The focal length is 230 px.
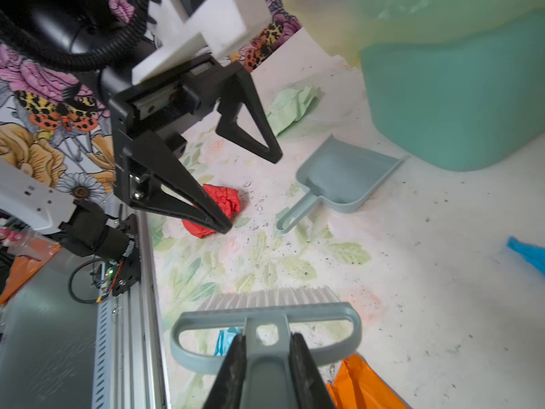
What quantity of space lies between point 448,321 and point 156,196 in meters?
0.286

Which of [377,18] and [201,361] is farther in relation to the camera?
[377,18]

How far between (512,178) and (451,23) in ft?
0.650

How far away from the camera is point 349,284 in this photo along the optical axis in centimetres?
27.6

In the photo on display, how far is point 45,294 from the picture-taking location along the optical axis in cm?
60.0

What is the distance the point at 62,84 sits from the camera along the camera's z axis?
56.0 cm

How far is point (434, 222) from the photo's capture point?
269mm

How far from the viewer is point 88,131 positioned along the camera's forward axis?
63.2cm

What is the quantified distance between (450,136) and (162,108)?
0.919ft

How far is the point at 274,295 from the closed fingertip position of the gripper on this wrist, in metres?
0.033

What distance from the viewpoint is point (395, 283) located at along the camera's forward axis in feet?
0.836

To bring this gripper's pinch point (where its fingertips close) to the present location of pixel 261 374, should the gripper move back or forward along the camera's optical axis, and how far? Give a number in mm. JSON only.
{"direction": "back", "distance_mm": 22}

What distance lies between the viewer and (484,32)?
0.164 m

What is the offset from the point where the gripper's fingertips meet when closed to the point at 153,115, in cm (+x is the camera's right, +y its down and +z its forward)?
(-8.2, -11.4, 7.3)

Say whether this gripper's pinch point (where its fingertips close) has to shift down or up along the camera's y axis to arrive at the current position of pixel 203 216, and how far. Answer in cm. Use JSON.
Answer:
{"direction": "up", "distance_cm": 4.6}

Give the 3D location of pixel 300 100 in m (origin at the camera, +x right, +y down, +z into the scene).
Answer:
(0.057, -0.199, 0.482)

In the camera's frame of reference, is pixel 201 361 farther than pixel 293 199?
No

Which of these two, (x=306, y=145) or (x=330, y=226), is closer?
(x=330, y=226)

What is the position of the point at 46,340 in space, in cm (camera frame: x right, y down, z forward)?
(-51.4, 28.9, 49.5)

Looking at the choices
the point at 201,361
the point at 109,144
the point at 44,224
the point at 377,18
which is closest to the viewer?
the point at 201,361

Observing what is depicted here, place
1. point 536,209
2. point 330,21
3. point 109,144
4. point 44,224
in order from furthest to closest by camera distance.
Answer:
point 109,144
point 44,224
point 536,209
point 330,21

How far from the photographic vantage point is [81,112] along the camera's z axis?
1.978ft

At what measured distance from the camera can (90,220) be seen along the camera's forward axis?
17.05 inches

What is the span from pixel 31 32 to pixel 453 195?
0.410 meters

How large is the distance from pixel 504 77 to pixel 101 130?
2.652 ft

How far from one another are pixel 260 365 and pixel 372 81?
1.030ft

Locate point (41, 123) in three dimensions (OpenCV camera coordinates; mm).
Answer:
(-586, -192, 580)
